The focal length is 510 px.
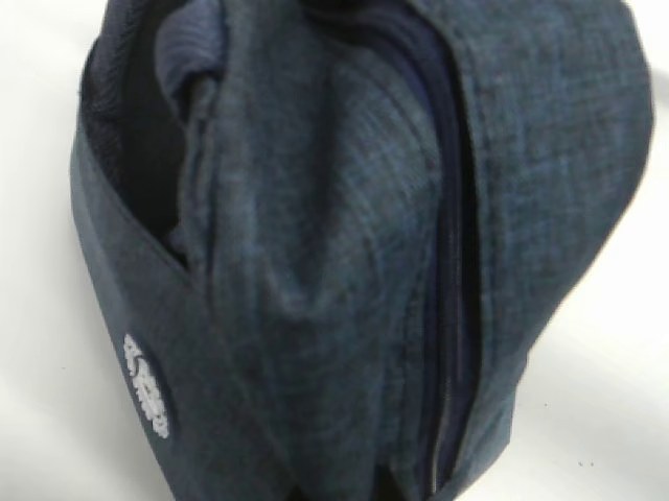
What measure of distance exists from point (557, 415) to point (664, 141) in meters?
0.251

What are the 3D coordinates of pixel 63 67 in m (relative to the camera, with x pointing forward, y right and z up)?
(0.398, -0.208, 0.128)

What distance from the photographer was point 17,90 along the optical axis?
1.239 ft

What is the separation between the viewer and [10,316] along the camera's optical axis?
27.2cm

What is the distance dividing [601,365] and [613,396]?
0.017 m

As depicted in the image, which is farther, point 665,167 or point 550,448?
point 665,167

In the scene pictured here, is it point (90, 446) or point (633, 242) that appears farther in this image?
point (633, 242)

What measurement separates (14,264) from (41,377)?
7.4 centimetres

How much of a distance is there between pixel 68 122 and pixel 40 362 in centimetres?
18.0

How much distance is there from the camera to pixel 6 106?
36.6cm

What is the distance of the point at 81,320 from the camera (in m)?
0.274

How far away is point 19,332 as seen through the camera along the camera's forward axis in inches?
10.53

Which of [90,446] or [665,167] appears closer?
[90,446]

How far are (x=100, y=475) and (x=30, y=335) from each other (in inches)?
3.31

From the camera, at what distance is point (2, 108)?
1.198ft

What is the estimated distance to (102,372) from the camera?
259mm

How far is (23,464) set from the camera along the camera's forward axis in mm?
231

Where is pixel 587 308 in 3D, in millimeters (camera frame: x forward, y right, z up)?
(303, 148, -43)

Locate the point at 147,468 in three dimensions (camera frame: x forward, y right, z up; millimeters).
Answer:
(235, -84, -106)

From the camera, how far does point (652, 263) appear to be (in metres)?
0.326
